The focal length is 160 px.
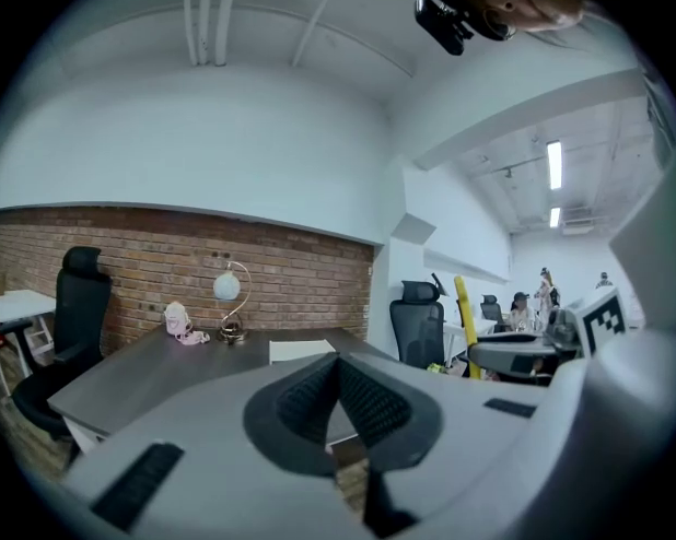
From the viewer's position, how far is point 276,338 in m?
0.848

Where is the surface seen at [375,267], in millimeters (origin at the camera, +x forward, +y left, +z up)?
(1307, -303, 22)

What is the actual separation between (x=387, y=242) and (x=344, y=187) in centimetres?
51.3

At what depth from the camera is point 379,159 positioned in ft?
4.188

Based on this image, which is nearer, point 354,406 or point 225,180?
point 354,406

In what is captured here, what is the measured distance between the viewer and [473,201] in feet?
7.370

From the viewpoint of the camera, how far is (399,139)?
1.270 metres

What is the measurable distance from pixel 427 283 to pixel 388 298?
32.4 centimetres

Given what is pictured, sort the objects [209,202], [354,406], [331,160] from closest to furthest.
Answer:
[354,406]
[209,202]
[331,160]

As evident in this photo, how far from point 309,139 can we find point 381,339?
5.068 feet

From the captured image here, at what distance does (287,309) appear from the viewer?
1.025m

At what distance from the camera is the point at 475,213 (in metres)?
2.231

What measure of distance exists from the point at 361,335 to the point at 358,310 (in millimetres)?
206

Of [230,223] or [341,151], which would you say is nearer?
[230,223]

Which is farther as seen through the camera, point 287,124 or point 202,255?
point 287,124

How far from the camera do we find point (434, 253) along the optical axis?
5.085 ft

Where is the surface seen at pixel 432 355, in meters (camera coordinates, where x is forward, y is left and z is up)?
(0.998, -0.670, -0.609)

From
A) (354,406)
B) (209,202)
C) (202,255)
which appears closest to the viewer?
(354,406)

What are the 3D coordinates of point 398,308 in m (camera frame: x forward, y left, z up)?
(1.044, -0.403, -0.258)

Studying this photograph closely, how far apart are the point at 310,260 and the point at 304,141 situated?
845 millimetres

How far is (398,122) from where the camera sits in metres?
1.277

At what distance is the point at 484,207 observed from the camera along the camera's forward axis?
2546mm

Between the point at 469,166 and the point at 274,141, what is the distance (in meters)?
3.002
